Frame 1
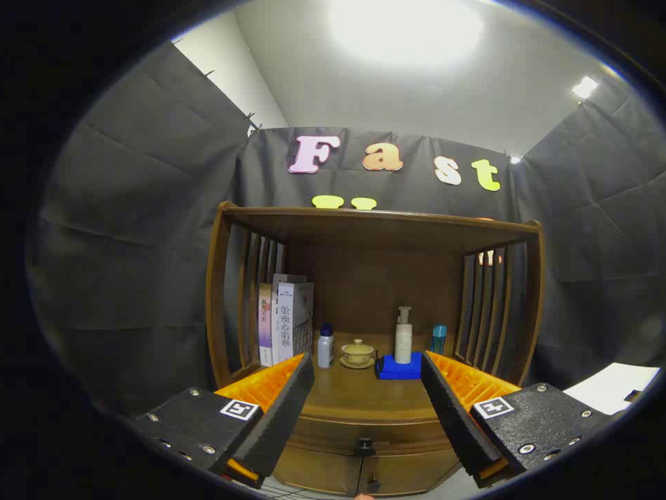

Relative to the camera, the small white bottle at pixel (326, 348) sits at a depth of 49.8 centimetres.
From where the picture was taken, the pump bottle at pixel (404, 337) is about 51.1 centimetres away.
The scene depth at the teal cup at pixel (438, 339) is 47.9 centimetres.
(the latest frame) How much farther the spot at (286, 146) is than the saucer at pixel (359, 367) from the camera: 72.8 centimetres.
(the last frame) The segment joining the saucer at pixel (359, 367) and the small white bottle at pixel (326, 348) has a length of 10.1 centimetres.
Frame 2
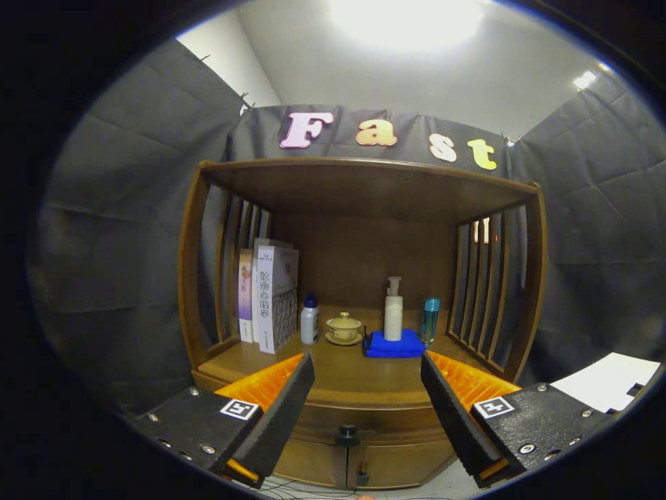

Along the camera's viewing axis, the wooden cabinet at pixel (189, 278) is 29.9 centimetres out.
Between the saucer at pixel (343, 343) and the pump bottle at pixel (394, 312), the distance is 14.4 centimetres.
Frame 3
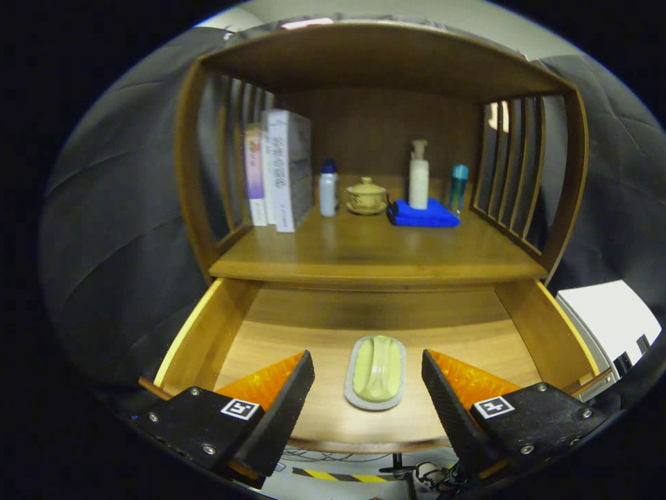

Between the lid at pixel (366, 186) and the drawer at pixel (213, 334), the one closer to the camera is the drawer.
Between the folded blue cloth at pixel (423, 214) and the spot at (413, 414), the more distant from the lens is the folded blue cloth at pixel (423, 214).
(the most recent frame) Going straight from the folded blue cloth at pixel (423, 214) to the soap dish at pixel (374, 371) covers 34.5 centimetres.
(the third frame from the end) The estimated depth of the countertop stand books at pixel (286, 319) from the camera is 44.3 centimetres.
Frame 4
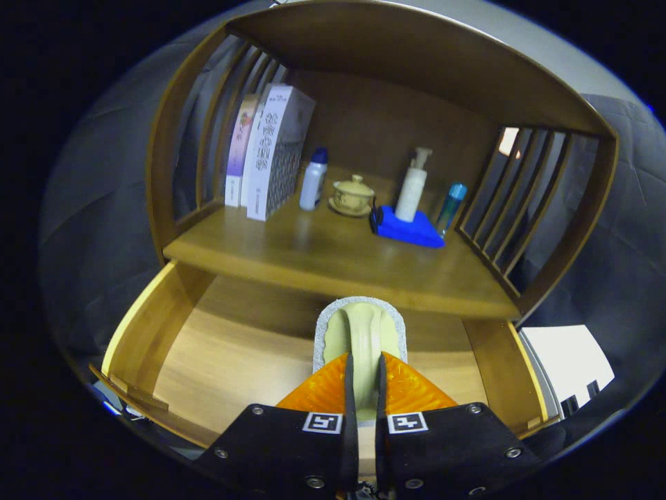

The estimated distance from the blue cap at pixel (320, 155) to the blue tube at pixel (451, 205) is 28.2 centimetres.
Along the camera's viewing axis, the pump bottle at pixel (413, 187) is 41.9 centimetres out.
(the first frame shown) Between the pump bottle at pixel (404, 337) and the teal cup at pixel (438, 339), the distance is 9.0 centimetres.
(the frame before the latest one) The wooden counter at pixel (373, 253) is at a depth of 33.4 centimetres.
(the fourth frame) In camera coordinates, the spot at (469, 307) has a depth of 25.6 centimetres.
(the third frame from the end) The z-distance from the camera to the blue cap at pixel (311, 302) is 49.2 centimetres.
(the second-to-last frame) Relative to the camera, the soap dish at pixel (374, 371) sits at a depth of 23.6 centimetres.
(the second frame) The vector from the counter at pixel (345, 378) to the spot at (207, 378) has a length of 24.6 centimetres.
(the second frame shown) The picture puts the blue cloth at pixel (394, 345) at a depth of 44.5 centimetres.
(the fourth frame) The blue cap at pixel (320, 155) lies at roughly 37.4 centimetres from the camera.
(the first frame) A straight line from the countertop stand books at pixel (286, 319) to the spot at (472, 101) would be 248.6 centimetres long.
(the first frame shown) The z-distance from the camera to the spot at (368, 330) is 61.2 centimetres.
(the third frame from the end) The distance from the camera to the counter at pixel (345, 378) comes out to 33.7 centimetres.
